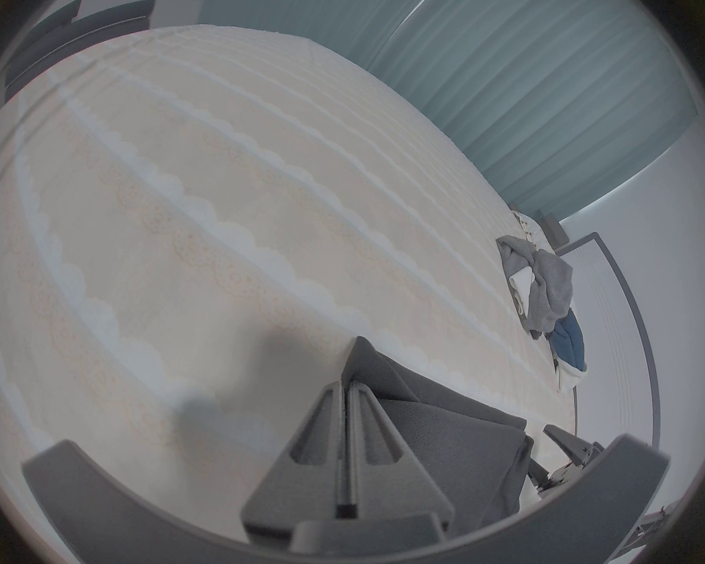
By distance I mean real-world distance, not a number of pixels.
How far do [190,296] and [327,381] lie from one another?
0.269 ft

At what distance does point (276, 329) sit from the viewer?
0.319ft

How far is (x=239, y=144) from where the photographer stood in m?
0.128

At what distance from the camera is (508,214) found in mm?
802

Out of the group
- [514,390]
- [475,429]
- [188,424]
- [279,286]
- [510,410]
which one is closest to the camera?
[188,424]

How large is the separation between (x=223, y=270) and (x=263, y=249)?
0.025 metres

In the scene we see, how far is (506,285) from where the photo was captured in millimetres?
329

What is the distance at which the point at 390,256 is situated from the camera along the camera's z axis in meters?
0.166

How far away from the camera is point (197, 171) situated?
101 millimetres

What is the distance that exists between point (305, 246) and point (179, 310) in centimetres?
8.0

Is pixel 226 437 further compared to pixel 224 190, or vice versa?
pixel 224 190

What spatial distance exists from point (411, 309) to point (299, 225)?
0.345 feet

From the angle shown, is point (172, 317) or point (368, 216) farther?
point (368, 216)

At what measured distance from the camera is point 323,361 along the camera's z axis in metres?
0.104

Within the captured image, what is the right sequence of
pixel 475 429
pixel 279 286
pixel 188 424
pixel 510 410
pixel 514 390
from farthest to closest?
1. pixel 514 390
2. pixel 510 410
3. pixel 475 429
4. pixel 279 286
5. pixel 188 424

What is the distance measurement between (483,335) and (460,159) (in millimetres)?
756

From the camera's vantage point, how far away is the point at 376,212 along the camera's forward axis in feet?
0.594

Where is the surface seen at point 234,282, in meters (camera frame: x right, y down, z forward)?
(-0.061, 0.000, 0.094)

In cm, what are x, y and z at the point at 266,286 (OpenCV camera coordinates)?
(-4.6, 0.2, 10.3)

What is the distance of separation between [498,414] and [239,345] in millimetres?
251

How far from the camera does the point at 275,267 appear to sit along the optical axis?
0.110m

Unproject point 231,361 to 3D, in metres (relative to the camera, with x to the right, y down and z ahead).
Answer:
(-0.055, 0.036, 0.080)

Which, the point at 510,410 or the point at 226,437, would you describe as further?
the point at 510,410
